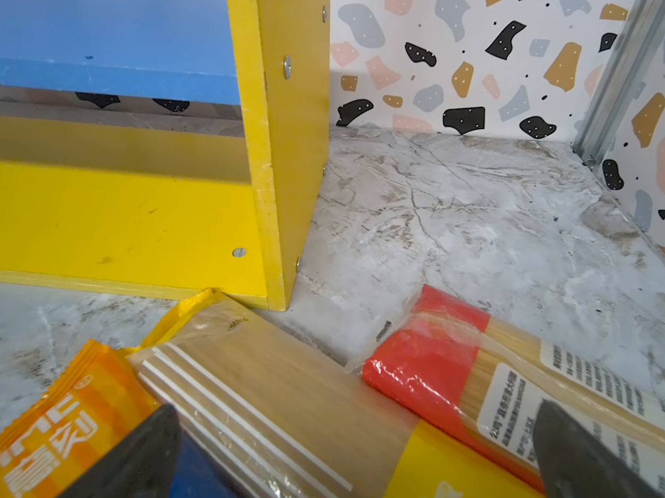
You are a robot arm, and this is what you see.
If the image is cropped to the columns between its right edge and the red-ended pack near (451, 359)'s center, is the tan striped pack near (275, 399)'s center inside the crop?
no

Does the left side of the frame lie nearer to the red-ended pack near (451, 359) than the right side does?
no

